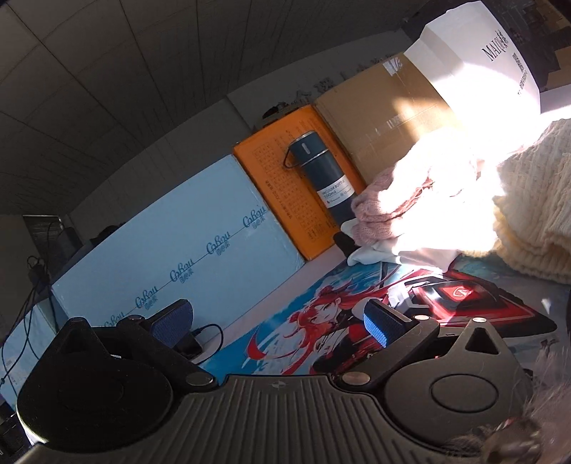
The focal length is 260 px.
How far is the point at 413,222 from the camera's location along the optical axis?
295 millimetres

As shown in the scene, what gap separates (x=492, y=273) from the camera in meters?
0.176

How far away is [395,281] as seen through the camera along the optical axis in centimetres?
28.2

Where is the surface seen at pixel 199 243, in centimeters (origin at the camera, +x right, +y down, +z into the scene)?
(-14.0, 1.2, 47.6)

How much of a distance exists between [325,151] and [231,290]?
0.309m

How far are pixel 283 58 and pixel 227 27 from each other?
1.689 metres

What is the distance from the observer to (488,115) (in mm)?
310

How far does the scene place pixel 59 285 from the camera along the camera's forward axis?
38.2cm

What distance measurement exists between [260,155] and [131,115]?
2949mm

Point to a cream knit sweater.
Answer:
(528, 214)

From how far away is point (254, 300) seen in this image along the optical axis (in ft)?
1.654

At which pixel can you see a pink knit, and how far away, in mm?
(378, 211), 313 mm

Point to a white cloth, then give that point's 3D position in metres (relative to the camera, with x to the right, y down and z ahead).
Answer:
(375, 255), at (0.135, 0.025, 0.346)

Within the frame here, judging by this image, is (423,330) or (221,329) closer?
(423,330)

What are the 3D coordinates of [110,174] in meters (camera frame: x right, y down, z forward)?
(-2.583, -0.979, 3.515)

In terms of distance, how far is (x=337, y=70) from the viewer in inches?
154.82

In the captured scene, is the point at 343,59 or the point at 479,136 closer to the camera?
the point at 479,136

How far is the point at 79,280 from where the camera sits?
0.398 m

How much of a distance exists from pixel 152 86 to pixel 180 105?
826 millimetres
